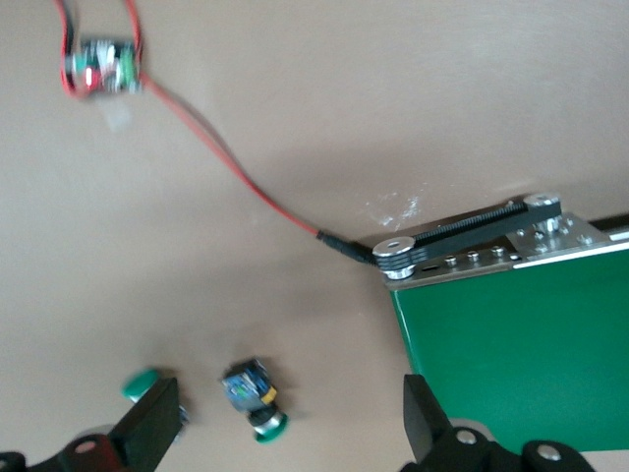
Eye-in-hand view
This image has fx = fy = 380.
Judging by eye, the spot at pixel [436, 79] is 26.5 cm from the camera.
In this image, the depth of the spot at pixel [322, 159] is roughly 30.0 cm.
The spot at pixel [110, 56] appears at a camera distance of 29.2 cm.
Comparing how far the spot at pixel [252, 292] and the spot at pixel [548, 166] are from the camera, the nearer is the spot at pixel [548, 166].
Looking through the camera, the spot at pixel [471, 302] is about 24.5 cm away.
The z-distance from the camera to the spot at pixel [270, 38] is 27.6 cm.
